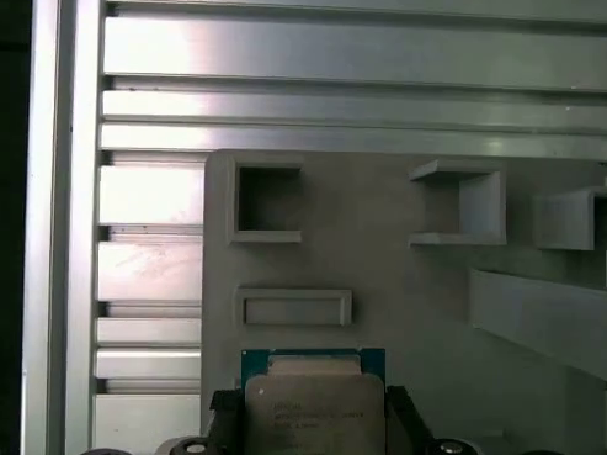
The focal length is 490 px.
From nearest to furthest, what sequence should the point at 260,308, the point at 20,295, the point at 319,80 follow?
the point at 260,308
the point at 319,80
the point at 20,295

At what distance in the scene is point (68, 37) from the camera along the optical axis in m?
0.251

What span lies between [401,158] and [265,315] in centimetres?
10.9

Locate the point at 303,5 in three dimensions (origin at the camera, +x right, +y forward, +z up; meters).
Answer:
(0.000, 0.263, 0.121)

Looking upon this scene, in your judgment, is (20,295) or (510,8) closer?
(510,8)

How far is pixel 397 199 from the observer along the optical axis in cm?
26.1

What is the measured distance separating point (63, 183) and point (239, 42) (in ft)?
0.393

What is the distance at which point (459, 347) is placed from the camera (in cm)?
26.4

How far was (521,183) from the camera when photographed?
26.8 cm

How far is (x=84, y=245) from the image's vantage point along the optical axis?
25.1 cm

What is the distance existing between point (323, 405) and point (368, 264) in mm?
118

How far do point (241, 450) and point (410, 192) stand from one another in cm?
16.2

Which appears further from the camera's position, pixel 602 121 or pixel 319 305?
pixel 602 121

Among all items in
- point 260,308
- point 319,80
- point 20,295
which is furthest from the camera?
point 20,295

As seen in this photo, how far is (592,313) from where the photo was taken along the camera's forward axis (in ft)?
0.551

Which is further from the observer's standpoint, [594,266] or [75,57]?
[594,266]

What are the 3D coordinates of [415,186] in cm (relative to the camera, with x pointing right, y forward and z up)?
(5.9, 26.2, 2.2)

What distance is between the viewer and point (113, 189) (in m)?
0.253

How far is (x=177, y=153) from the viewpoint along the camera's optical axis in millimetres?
258

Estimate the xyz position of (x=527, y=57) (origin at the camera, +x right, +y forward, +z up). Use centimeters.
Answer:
(12.6, 27.6, 9.6)

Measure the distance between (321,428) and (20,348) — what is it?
3.631ft

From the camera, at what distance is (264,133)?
26.1 cm

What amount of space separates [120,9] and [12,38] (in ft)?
3.290
